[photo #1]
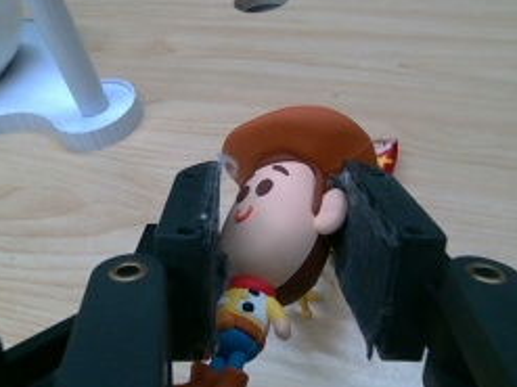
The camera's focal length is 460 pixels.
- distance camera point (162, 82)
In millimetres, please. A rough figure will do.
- About 334 millimeters.
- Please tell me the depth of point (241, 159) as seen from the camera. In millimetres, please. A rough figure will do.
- Approximately 118 millimeters.
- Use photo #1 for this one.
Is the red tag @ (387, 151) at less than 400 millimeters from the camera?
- yes
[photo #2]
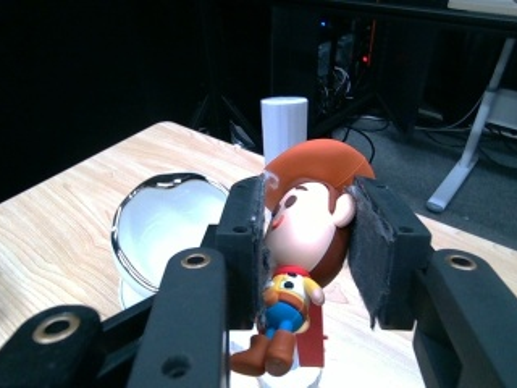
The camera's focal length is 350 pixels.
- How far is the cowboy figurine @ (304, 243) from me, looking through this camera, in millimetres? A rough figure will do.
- About 94 millimeters from the camera.
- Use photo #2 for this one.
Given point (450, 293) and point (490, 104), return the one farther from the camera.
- Point (490, 104), it's more distant.
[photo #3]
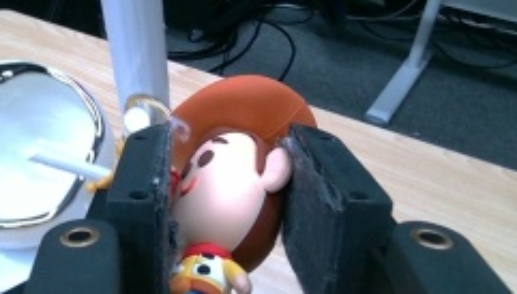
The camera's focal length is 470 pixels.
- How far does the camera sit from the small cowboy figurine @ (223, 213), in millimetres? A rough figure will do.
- The depth is 95 millimeters.
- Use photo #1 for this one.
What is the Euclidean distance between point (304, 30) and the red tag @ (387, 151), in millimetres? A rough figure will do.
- Close to 157 millimeters.
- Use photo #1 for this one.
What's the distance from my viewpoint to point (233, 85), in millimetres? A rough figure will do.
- Point (233, 85) sits about 321 millimeters away.
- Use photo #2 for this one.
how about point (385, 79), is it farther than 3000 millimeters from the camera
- no
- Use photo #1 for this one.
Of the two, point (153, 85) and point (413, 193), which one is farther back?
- Probably point (153, 85).
